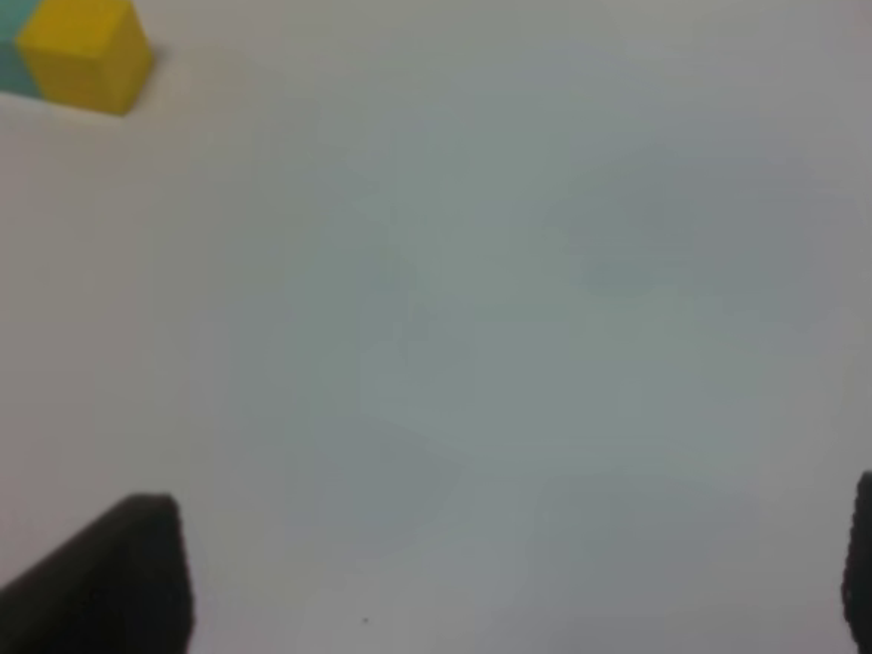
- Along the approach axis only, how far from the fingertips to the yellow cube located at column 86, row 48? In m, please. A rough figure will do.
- Approximately 0.33 metres.
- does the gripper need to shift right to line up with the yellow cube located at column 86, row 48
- no
